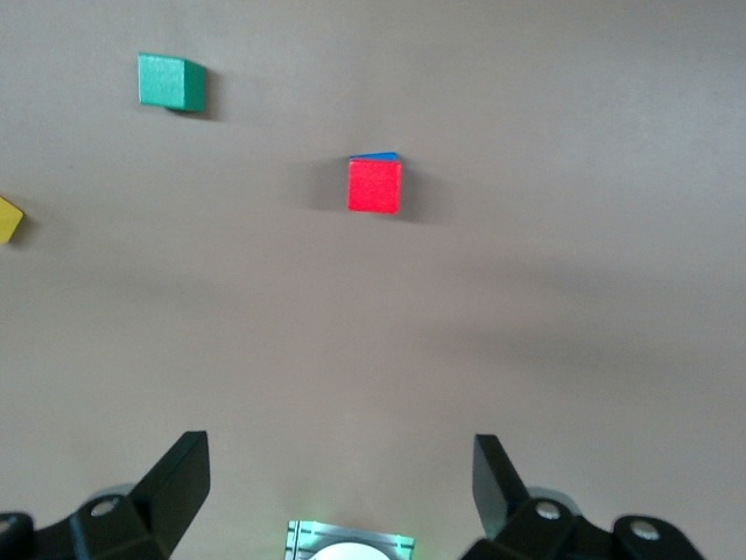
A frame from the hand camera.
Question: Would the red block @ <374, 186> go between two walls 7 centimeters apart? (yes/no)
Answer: yes

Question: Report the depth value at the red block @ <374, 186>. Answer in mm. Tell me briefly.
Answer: The depth of the red block @ <374, 186> is 438 millimeters.

